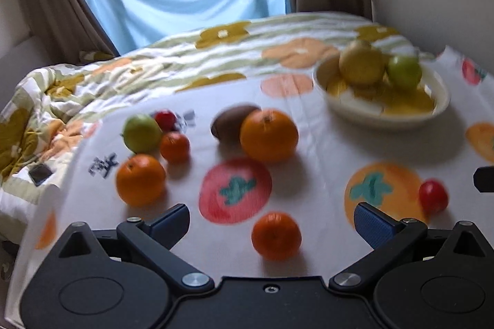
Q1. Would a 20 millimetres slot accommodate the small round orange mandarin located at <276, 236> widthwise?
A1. Nope

